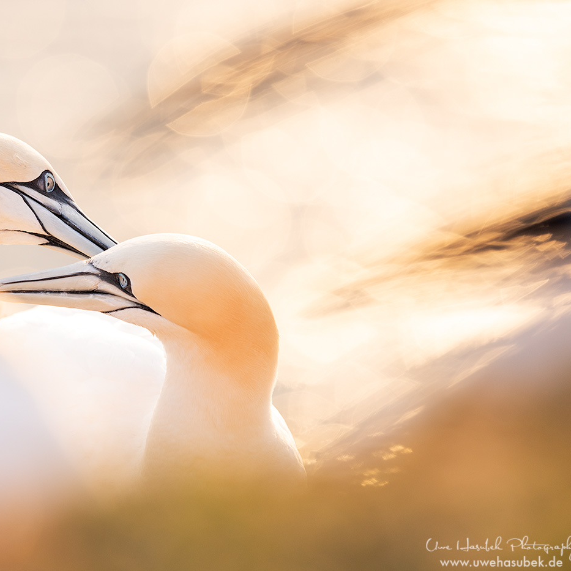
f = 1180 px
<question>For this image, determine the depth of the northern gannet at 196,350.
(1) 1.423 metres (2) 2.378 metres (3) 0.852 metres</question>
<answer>(3)</answer>
